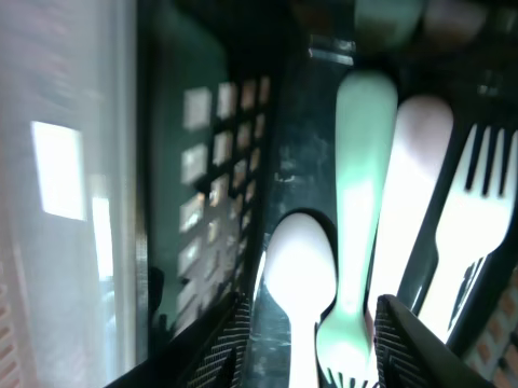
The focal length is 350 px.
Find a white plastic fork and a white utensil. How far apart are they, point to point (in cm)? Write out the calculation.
White plastic fork: at (477, 210), depth ≈ 13.6 cm
White utensil: at (299, 264), depth ≈ 15.3 cm
Offset across the image ≈ 7.4 cm
Depth offset = 15.3 − 13.6 = 1.7 cm
Total distance = √(offset across the image² + depth offset²) = √(7.4² + 1.7²) = 7.6 cm
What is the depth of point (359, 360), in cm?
16.5
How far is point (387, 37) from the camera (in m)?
0.117
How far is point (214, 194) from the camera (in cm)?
9.4
